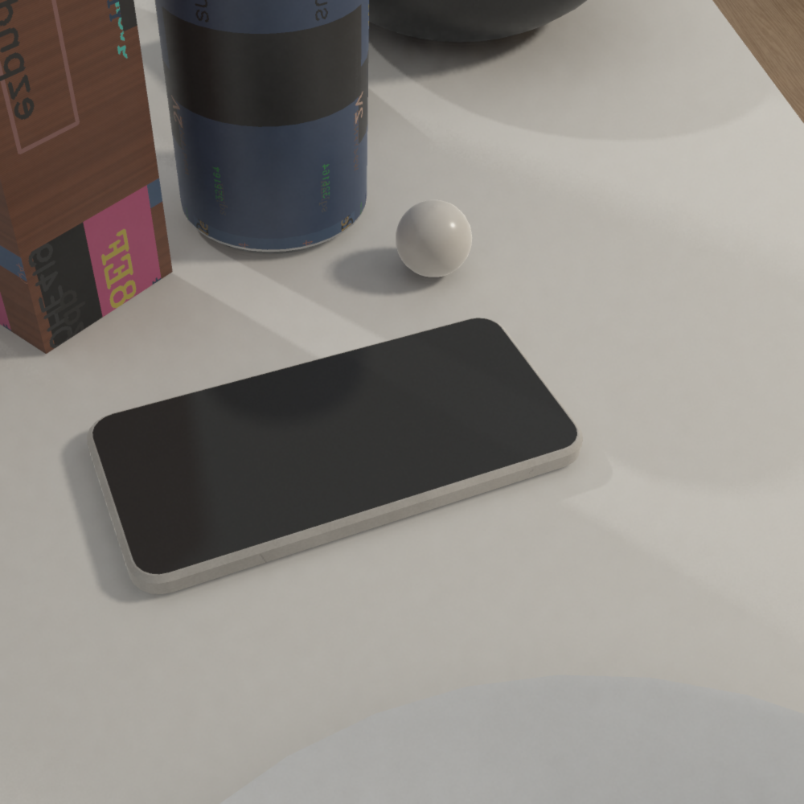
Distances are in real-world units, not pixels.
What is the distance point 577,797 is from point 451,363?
6.12 inches

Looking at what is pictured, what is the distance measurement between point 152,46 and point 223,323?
0.214 meters

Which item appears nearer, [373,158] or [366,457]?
[366,457]

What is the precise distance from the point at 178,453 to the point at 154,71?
25.6 centimetres

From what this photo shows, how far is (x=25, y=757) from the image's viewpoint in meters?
0.273

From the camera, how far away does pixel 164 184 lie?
1.488ft

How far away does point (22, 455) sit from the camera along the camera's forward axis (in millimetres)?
345

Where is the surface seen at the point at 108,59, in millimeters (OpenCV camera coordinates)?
(-91, -106, 340)

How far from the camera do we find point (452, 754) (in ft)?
0.853

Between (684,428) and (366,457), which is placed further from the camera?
(684,428)

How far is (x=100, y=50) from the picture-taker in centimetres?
33.6

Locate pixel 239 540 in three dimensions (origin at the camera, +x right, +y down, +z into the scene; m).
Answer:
(-0.046, 0.039, 0.313)

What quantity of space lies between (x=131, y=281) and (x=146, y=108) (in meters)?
0.064

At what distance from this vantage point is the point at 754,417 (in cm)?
36.7

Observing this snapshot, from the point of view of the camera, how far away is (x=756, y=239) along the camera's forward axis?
439 millimetres

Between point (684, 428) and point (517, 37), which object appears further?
point (517, 37)

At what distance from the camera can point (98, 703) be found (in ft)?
0.934
